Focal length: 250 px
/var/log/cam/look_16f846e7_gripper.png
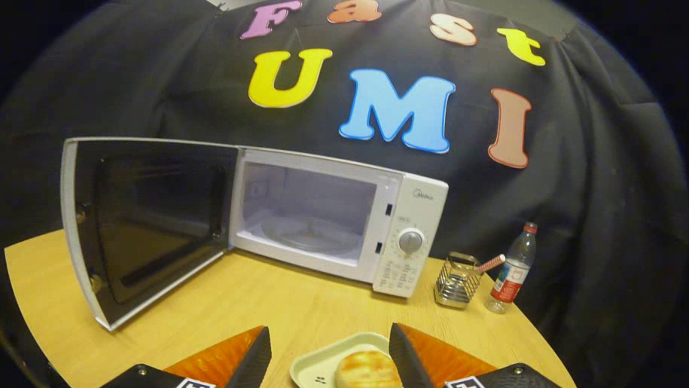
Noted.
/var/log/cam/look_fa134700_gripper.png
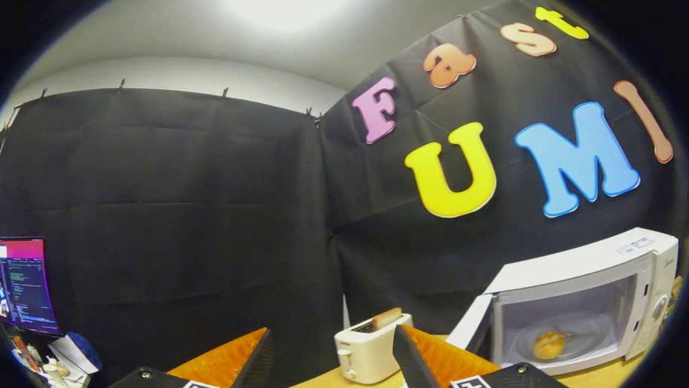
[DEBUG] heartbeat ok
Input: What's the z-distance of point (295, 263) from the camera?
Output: The camera's distance to point (295, 263) comes out to 915 mm.
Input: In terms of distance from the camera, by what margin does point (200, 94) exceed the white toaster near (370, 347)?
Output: With the white toaster near (370, 347) set to zero depth, point (200, 94) sits at 573 mm.
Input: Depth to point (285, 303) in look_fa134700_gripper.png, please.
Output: Point (285, 303) in look_fa134700_gripper.png has a depth from the camera of 816 mm.
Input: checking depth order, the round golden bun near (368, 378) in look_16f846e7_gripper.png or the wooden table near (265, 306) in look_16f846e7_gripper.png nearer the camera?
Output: The round golden bun near (368, 378) in look_16f846e7_gripper.png and the wooden table near (265, 306) in look_16f846e7_gripper.png differ in depth, and the closer of them is the round golden bun.
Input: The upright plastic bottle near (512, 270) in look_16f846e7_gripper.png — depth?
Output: From the look of it, the upright plastic bottle near (512, 270) in look_16f846e7_gripper.png is 374 mm from the camera.
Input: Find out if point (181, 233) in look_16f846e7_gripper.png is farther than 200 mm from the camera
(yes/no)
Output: Yes
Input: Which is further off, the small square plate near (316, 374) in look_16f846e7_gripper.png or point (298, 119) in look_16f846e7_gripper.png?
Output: Between the small square plate near (316, 374) in look_16f846e7_gripper.png and point (298, 119) in look_16f846e7_gripper.png, the one lying at greater depth is point (298, 119) in look_16f846e7_gripper.png.
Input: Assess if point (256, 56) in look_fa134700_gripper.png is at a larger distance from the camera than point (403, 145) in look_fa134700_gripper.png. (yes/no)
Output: Yes
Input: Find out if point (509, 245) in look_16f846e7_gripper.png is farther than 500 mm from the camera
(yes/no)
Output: Yes
